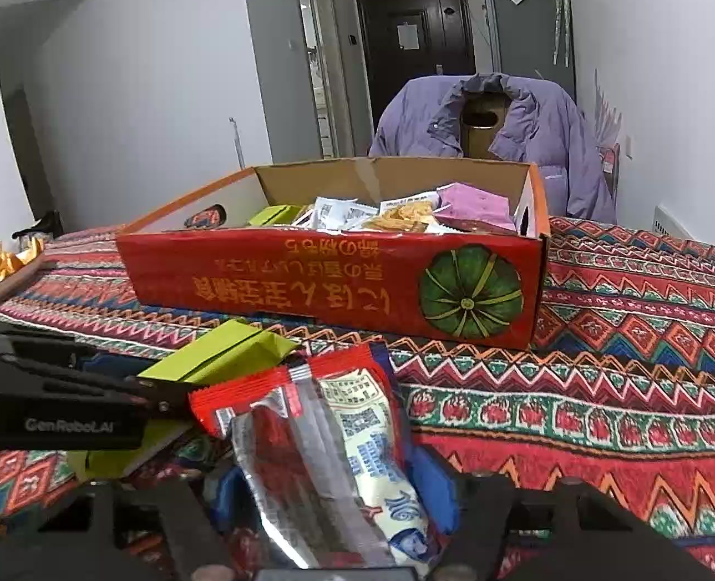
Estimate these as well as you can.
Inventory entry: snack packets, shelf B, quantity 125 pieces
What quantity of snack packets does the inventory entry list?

The entry lists 125 pieces.

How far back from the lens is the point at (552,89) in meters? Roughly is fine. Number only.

0.85

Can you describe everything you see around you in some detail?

A shiny packet with red edges is in front of me by the dark gripper parts, with a yellow-green packet behind it to the left. Further back, an open red cardboard box with a picture of a green pumpkin on its side holds several small packets. Behind it, a puffy lilac jacket hangs over a chair in a room with pale walls and a dark door.

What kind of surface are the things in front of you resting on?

A table with a colourful patterned cloth

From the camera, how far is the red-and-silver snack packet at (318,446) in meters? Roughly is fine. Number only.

0.13

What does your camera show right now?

It shows snack-like packets close to a gripper, with an open red box of more packets behind them and a lilac jacket in the background.

